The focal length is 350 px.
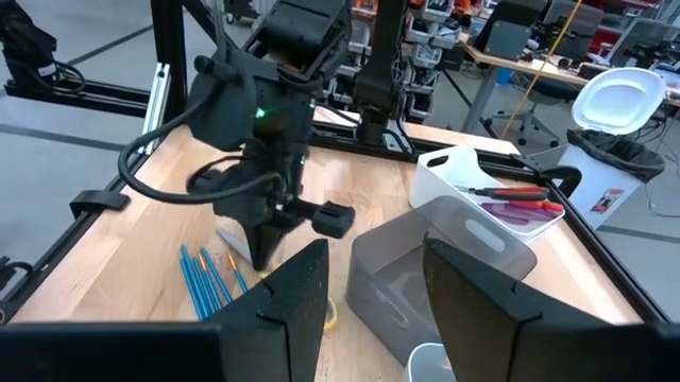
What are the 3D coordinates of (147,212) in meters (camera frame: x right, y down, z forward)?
(-0.254, 0.024, 0.445)

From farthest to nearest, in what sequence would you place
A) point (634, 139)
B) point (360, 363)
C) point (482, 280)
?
point (634, 139)
point (360, 363)
point (482, 280)

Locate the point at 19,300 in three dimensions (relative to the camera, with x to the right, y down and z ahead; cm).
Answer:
(-30.8, 10.2, 32.5)

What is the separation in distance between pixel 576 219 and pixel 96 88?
91.0 centimetres

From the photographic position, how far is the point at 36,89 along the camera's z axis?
0.587 meters

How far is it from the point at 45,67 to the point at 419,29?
195.8cm

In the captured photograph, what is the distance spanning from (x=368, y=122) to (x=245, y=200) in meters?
0.389

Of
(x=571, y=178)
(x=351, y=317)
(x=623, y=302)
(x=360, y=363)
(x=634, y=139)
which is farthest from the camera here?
(x=634, y=139)

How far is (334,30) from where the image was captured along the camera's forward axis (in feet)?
1.033

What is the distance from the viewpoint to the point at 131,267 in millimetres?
376

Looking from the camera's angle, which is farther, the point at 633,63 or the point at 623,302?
the point at 633,63

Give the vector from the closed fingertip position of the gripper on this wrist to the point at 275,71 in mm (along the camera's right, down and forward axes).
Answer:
(-67, -124, 184)

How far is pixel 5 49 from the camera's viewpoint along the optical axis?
1.771 feet

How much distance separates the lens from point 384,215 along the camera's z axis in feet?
1.756

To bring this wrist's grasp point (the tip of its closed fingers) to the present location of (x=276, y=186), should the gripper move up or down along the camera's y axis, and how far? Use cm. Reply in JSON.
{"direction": "up", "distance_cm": 2.6}

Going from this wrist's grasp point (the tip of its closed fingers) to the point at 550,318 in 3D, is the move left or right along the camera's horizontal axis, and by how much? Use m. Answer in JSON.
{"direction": "right", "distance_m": 0.025}

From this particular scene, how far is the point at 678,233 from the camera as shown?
2374 mm

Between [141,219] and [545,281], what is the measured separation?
21.93 inches

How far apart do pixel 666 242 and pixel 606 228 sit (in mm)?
416

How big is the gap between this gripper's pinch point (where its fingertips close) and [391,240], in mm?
316

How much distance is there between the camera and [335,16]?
30.5 cm

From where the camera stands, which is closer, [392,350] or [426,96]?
[392,350]

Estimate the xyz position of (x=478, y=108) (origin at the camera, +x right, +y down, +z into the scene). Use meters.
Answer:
(1.075, -0.669, 2.673)

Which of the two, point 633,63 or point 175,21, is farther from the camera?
point 633,63

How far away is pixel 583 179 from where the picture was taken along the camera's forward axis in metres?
1.832

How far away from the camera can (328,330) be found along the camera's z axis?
36.3 centimetres

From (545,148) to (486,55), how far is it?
1520mm
